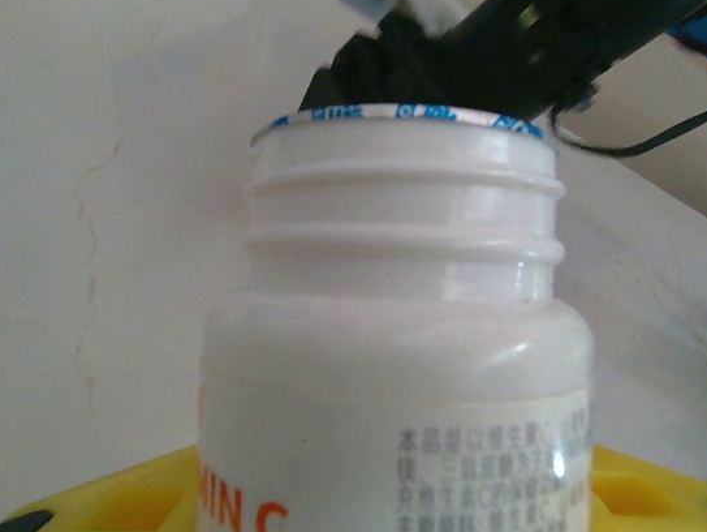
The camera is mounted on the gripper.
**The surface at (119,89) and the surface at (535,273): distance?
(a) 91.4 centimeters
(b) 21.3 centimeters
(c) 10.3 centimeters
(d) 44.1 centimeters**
d

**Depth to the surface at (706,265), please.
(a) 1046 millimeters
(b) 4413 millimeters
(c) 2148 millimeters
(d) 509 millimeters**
d

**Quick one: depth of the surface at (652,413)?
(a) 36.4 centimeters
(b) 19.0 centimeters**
a

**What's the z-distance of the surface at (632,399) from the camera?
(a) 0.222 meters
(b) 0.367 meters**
b

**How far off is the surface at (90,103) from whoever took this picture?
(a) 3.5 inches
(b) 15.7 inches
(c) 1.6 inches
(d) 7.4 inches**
b

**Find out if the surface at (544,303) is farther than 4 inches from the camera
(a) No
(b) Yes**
a

